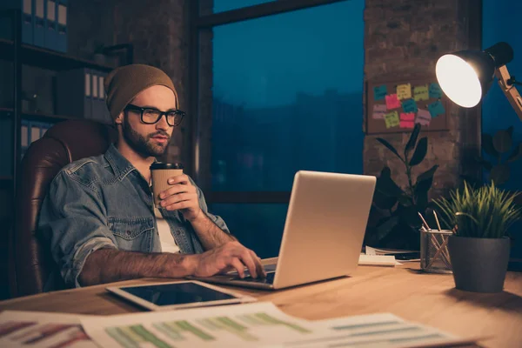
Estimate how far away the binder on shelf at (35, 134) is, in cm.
329.9
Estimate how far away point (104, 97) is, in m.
3.730
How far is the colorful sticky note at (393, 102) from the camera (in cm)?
304.5
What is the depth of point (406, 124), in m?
3.001
